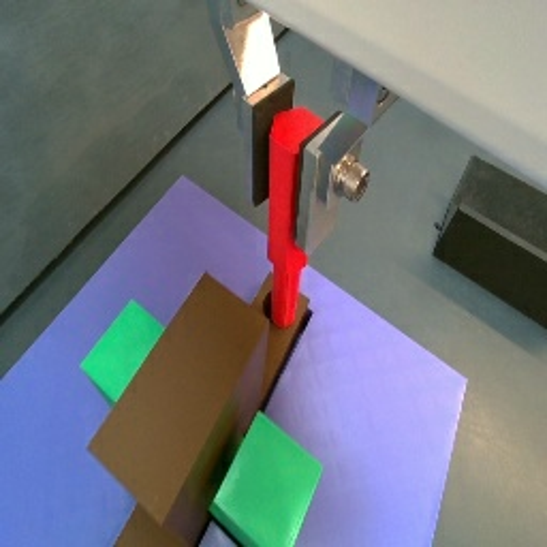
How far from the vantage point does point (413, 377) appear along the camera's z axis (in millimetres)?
205

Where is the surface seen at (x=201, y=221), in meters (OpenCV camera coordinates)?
(-0.048, -0.030, 0.248)

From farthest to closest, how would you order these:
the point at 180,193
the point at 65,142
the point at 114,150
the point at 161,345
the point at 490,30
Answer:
the point at 114,150 > the point at 65,142 > the point at 180,193 > the point at 161,345 > the point at 490,30

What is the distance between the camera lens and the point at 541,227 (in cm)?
31.6

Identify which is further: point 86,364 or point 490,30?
point 86,364

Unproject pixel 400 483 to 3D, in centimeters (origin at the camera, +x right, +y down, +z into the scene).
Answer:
(7.2, 8.4, 17.8)

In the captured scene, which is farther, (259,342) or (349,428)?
(349,428)

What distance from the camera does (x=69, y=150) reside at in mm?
288

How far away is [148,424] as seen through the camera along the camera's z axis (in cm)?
10.6

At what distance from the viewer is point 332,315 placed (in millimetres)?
221

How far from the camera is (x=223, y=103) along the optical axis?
401 millimetres

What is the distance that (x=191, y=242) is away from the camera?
0.239 metres

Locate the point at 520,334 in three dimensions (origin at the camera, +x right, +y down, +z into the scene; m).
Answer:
(0.219, 0.038, 0.287)

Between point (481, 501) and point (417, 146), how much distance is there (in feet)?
0.930

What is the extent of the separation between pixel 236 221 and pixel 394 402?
0.142m

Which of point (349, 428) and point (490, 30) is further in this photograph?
point (349, 428)

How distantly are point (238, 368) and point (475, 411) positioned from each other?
225 millimetres

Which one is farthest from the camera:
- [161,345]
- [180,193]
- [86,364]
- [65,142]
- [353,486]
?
[65,142]

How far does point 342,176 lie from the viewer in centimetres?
11.7

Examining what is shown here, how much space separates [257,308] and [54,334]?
124 mm

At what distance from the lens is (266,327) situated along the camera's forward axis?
4.91 inches

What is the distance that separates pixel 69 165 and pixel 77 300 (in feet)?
0.404

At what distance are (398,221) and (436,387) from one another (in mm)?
164
